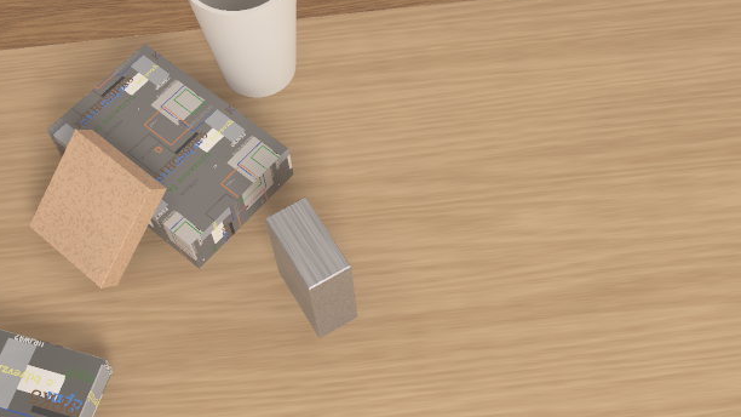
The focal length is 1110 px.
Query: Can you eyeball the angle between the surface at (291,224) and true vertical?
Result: 90 deg
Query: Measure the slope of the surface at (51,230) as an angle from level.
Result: 39 deg
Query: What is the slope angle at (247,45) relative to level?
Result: 84 deg
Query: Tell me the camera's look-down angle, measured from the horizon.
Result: 62 deg
